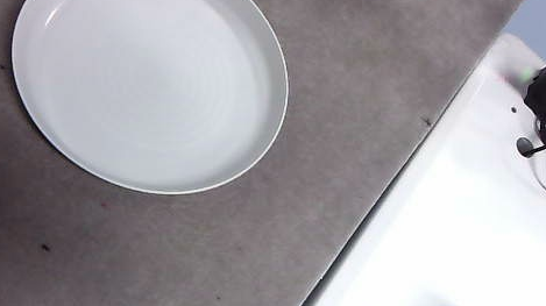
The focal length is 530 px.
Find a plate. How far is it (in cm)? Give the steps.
Pixel: (149, 66)
Opposite edges: (22, 6), (277, 133)
Apparent span = √((277 - 22)² + (133 - 6)²) = 285 px
Real span ≈ 18.7 cm
Depth = focal length · real span / apparent span = 530 · 18.7 / 285 = 34.8 cm
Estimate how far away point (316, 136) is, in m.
0.42
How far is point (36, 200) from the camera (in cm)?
33.1
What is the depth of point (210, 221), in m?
0.37
